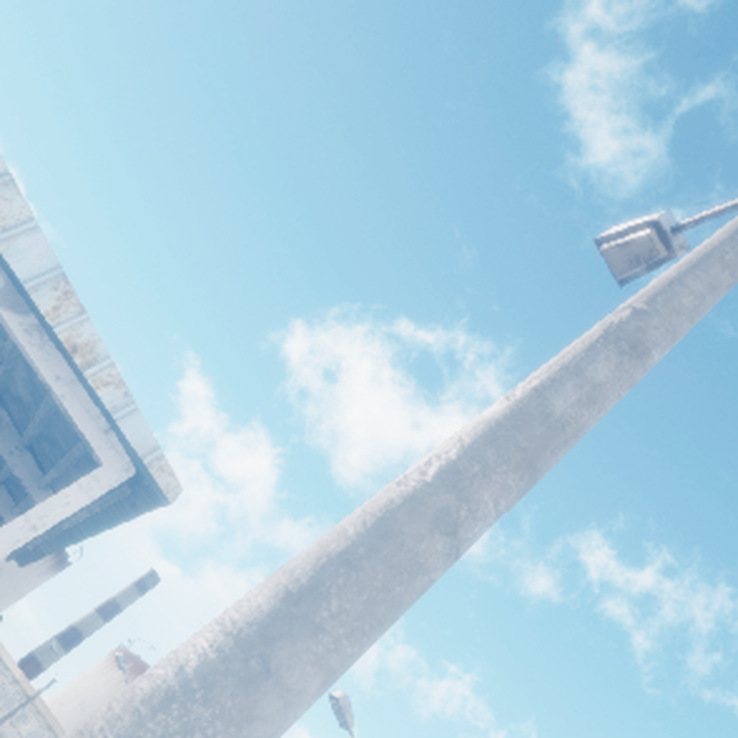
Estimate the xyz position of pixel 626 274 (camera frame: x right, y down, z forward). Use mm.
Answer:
(2248, -802, 6805)

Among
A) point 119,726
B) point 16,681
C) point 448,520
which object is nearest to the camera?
point 119,726

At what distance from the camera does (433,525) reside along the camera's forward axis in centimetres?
252

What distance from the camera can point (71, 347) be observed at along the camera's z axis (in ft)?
41.6

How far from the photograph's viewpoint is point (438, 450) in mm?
2774

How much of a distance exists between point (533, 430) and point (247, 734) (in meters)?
1.38

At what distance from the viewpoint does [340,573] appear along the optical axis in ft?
7.73

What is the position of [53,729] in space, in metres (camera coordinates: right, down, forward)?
(-23.93, 27.87, 63.11)

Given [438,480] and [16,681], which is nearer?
[438,480]

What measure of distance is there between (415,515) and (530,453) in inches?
21.0

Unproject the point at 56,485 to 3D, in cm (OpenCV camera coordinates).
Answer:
(-698, 268, 1870)

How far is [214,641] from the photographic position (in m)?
2.20

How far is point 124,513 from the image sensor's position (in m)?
15.2

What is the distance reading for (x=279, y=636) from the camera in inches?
87.0

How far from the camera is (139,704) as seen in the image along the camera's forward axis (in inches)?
81.5

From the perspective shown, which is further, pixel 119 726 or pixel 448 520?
pixel 448 520

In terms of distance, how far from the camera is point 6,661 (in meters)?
63.1

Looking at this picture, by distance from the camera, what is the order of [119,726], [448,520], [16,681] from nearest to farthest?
[119,726] → [448,520] → [16,681]

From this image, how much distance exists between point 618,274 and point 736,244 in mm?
3133

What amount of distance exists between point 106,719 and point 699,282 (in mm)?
2902

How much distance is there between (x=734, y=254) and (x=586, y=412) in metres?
1.37

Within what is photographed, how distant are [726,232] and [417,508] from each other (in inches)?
92.2

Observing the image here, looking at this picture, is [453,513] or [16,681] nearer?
[453,513]
